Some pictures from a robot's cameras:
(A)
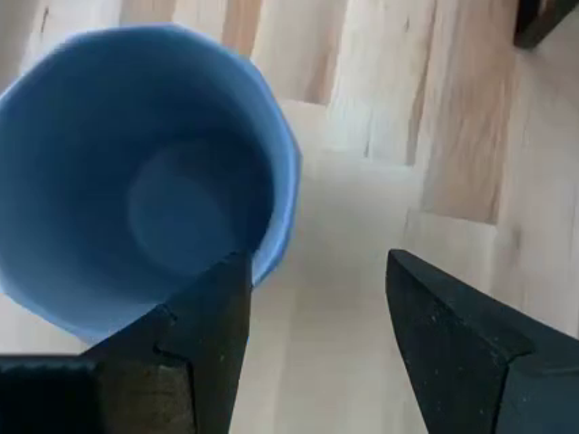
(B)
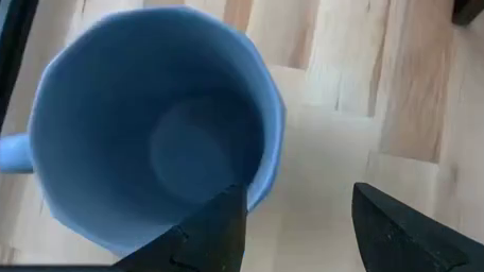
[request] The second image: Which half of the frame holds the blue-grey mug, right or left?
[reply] left
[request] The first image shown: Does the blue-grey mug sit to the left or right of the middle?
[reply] left
